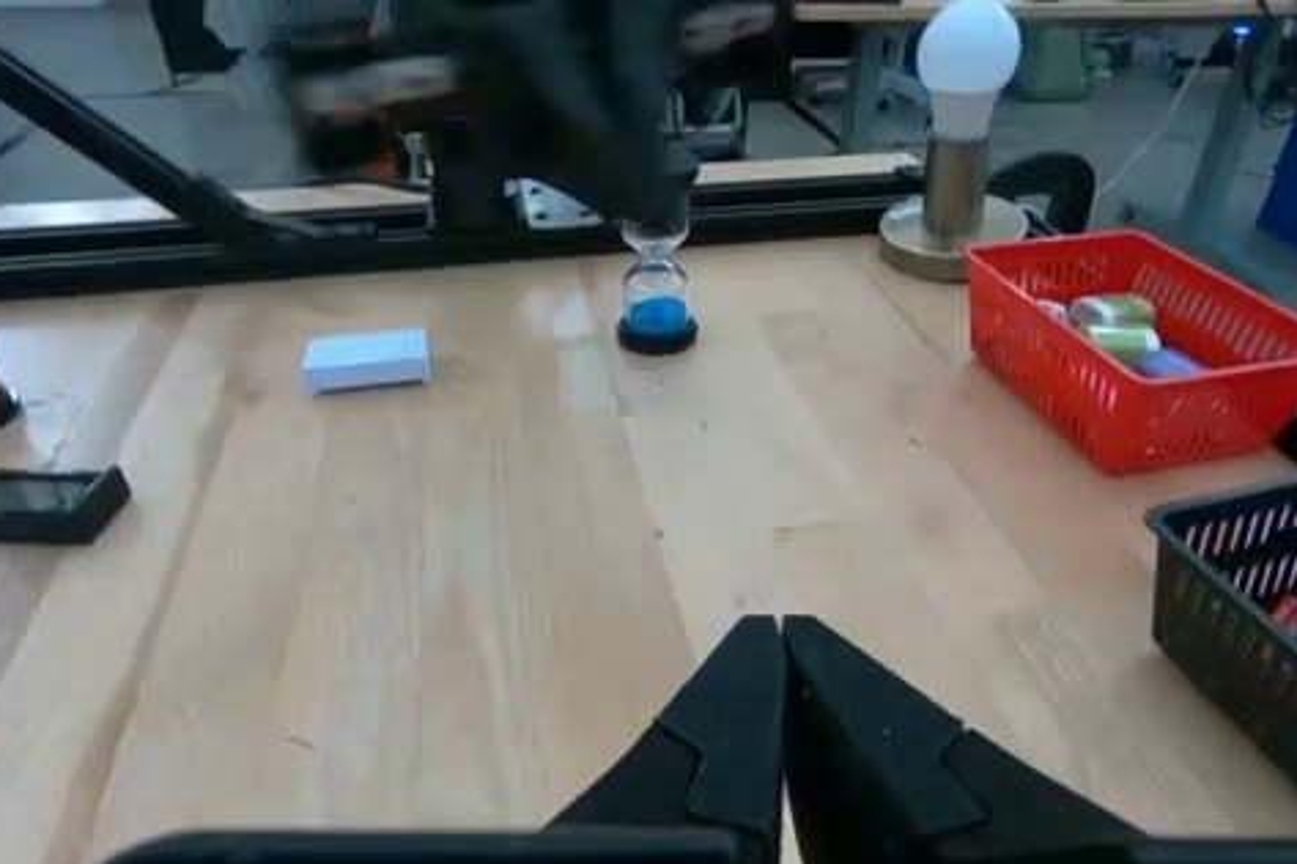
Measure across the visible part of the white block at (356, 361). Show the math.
Actual size ≈ 6.1 cm
Opposite edges: (304, 367), (427, 354)
Size in pixels = sqrt((427 - 304)^2 + (367 - 354)^2) = 124 px
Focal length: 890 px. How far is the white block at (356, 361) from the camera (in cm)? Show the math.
Depth = focal length * actual size / size in pixels = 890 * 6.1 / 124 = 43.8 cm
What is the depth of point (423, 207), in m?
0.613
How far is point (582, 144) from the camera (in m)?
0.278
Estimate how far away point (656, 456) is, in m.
0.412
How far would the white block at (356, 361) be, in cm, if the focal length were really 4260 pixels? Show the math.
Depth = focal length * actual size / size in pixels = 4260 * 6.1 / 124 = 209.6 cm
